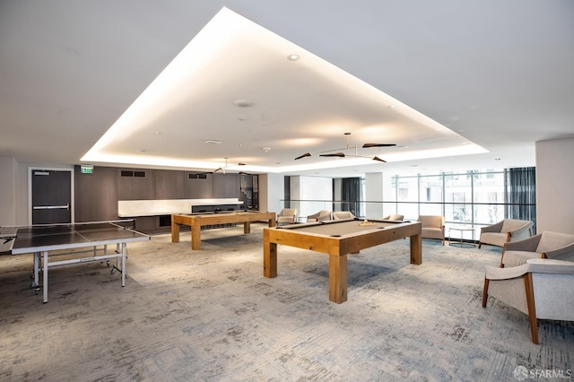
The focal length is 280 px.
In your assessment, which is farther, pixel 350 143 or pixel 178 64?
pixel 350 143

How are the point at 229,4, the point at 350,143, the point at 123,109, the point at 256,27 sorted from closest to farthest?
the point at 229,4, the point at 256,27, the point at 123,109, the point at 350,143

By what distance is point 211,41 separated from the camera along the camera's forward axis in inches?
83.8

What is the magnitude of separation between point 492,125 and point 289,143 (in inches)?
138

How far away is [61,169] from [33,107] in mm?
6244

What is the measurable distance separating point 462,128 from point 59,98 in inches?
195

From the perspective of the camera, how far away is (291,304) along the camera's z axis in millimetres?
3266

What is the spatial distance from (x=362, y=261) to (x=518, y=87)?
355 cm

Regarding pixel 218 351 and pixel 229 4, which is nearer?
pixel 229 4

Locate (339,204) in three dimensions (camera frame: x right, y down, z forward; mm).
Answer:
(3060, 759, 16453)

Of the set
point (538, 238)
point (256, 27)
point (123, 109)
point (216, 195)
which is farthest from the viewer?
point (216, 195)

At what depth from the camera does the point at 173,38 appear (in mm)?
1710

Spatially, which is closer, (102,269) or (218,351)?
(218,351)

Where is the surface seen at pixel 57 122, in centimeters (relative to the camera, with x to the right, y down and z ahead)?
(-292, -87, 360)

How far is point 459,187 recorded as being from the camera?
1412 centimetres

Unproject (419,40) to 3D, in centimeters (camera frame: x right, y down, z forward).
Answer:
(83, -95, 178)

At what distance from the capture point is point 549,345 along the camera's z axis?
236 centimetres

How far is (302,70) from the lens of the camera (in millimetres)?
2572

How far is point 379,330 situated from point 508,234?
14.5ft

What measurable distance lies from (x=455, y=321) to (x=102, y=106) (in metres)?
4.23

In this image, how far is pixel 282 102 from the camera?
133 inches

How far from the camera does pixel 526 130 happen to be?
425cm

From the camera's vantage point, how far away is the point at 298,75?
2.67m
